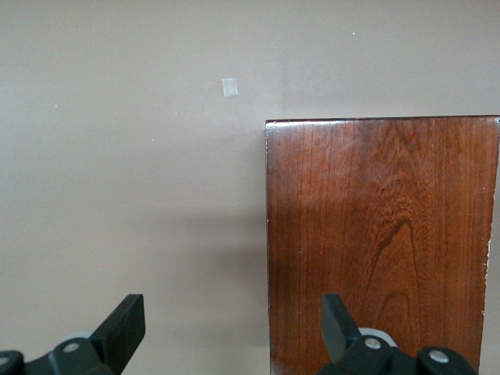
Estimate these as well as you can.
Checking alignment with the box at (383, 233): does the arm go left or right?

The answer is right.

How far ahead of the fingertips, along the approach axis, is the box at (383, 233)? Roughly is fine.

7 in along the approach axis.

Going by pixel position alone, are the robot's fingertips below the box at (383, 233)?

Yes.

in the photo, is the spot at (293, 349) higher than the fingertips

No.

